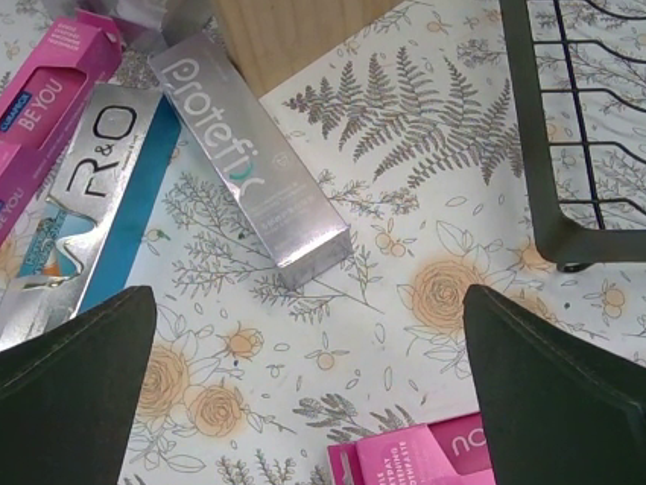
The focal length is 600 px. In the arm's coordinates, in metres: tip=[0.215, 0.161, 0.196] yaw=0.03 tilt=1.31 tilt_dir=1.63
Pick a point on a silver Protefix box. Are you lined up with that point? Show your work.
Silver Protefix box: pixel (300, 227)
Where the gripper would land if lowered vertically: (353, 404)
Gap right in the picture ≈ -0.023 m
Gap up in the picture ≈ 0.086 m
Picture right, in the arm's axes = (cos(yaw), sin(yaw)) = (cos(0.03), sin(0.03)) = (1.000, 0.030)
Picture up, in the arm's axes = (-sin(yaw), cos(yaw)) = (-0.030, 1.000)
Move = gap right × picture right + gap up × picture up = -0.023 × (1.000, 0.030) + 0.086 × (-0.030, 1.000) = (-0.026, 0.085) m
Target = tip + move = (0.215, 0.161) + (-0.026, 0.085) = (0.189, 0.246) m
Length of the move = √((-0.026)² + 0.085²) = 0.089 m
Lined up (within 0.02 m)? 0.089 ≥ 0.02, so no
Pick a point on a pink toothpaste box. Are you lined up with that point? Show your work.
Pink toothpaste box: pixel (5, 161)
Where the gripper would land if lowered vertically: (353, 404)
Gap right in the picture ≈ -0.207 m
Gap up in the picture ≈ 0.141 m
Picture right, in the arm's axes = (cos(yaw), sin(yaw)) = (cos(0.03), sin(0.03)) = (1.000, 0.030)
Picture up, in the arm's axes = (-sin(yaw), cos(yaw)) = (-0.030, 1.000)
Move = gap right × picture right + gap up × picture up = -0.207 × (1.000, 0.030) + 0.141 × (-0.030, 1.000) = (-0.211, 0.135) m
Target = tip + move = (0.215, 0.161) + (-0.211, 0.135) = (0.004, 0.296) m
Length of the move = √((-0.211)² + 0.135²) = 0.250 m
Lined up (within 0.02 m)? 0.250 ≥ 0.02, so no
